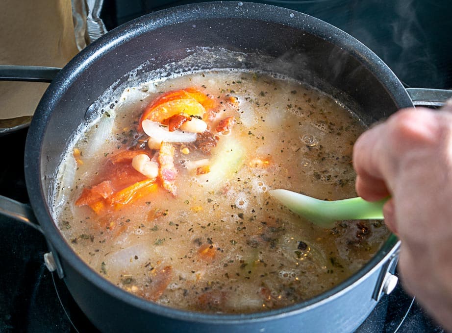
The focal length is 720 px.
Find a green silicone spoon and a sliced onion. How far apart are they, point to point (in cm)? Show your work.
Green silicone spoon: at (329, 207), depth ≈ 43.2 cm
Sliced onion: at (165, 132), depth ≈ 50.0 cm
Difference across the image ≈ 11.5 cm
Depth difference = 50.0 - 43.2 = 6.8 cm
Total distance = sqrt(difference across the image^2 + depth difference^2) = sqrt(11.5^2 + 6.8^2) = 13.4 cm
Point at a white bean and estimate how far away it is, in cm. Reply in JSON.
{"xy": [194, 126], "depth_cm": 49.3}
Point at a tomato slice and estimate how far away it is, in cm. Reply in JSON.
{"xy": [178, 105], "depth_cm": 50.6}
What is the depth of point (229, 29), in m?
0.509
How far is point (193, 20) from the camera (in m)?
0.494
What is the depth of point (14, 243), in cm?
50.8
